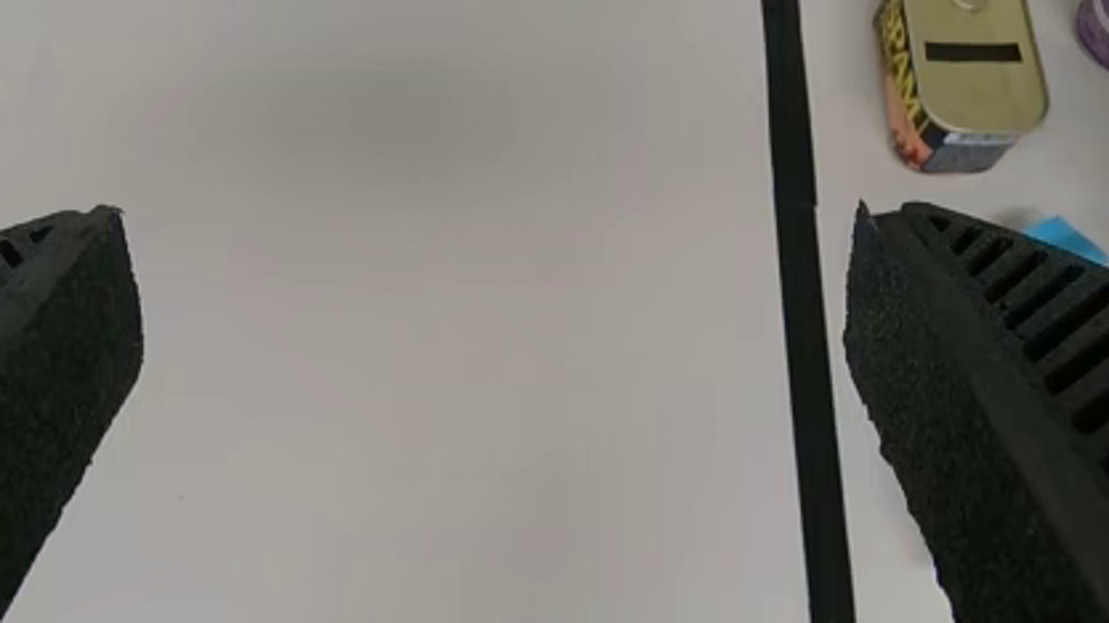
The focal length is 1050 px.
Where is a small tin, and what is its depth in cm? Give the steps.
Pixel: (953, 25)
Opposite edges: (883, 64), (1033, 44)
Size in pixels = sqrt((1033 - 883)**2 + (64 - 44)**2) = 151 px
Physical size ~ 6.4 cm
Depth = focal length * physical size / size in pixels = 1050 * 6.4 / 151 = 44.5 cm
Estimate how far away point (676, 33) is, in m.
0.511
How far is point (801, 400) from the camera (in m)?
0.437
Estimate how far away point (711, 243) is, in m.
0.466
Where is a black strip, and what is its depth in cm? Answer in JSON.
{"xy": [788, 78], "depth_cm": 50.3}
